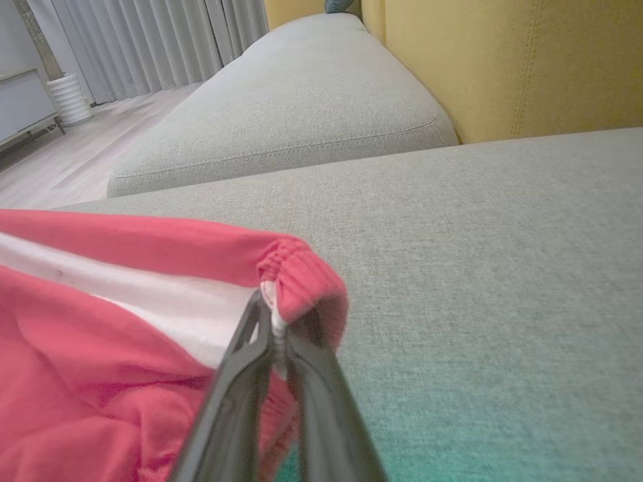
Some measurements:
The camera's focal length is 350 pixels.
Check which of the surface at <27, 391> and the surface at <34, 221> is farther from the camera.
The farther one is the surface at <34, 221>.

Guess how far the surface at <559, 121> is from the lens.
Roughly 42.2 centimeters.

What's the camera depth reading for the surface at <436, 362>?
That's 13.0 centimeters.

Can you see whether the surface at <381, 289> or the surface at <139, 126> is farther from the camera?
The surface at <139, 126>, it's more distant.

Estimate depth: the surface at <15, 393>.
11.4 centimeters or so.

